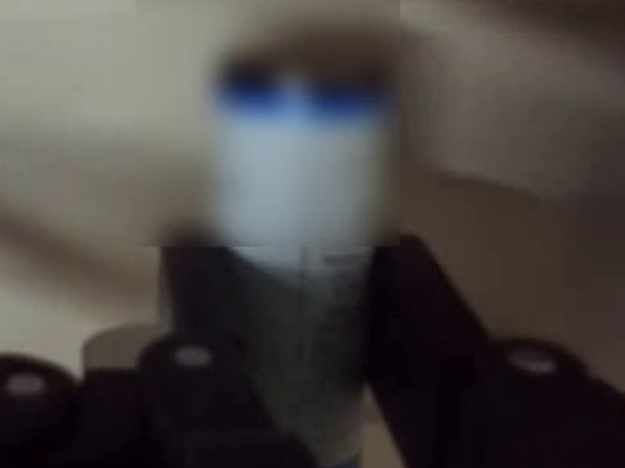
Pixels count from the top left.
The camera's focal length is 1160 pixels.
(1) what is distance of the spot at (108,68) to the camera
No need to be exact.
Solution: 194 millimetres
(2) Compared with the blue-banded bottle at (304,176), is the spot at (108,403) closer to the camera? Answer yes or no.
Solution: Yes
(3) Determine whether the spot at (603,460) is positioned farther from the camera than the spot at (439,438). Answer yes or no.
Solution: No
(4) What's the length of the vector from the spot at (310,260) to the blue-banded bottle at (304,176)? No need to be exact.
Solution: 11 millimetres
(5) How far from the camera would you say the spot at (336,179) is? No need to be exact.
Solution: 159 millimetres
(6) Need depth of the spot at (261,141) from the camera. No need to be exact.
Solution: 158 millimetres
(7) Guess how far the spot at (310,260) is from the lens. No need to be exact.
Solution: 159 millimetres
